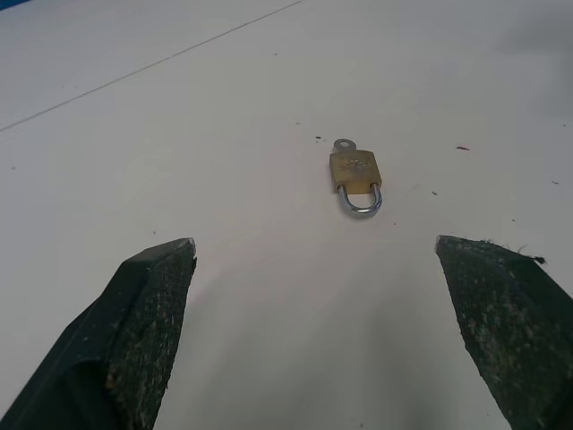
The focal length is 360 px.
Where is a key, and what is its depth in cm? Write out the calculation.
Position in the image: (344, 144)
Edge pixels: (333, 145), (355, 145)
Size in the image = 355 − 333 = 22 px
True size ≈ 1.2 cm
Distance from the camera = focal length × true size / size in the image = 360 × 1.2 / 22 = 19.6 cm
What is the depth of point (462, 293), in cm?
8.8
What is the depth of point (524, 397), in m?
0.066
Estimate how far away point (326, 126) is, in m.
0.198
